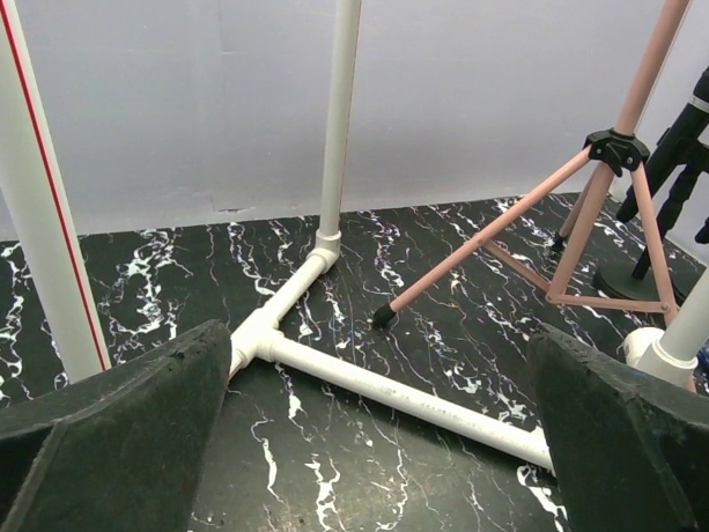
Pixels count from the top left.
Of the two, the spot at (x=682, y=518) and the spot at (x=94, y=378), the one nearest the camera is the spot at (x=682, y=518).
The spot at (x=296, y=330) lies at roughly 59.1 centimeters from the camera.
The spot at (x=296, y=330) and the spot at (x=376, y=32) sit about 43.4 centimeters from each other.
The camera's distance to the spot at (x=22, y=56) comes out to 21.5 centimeters.
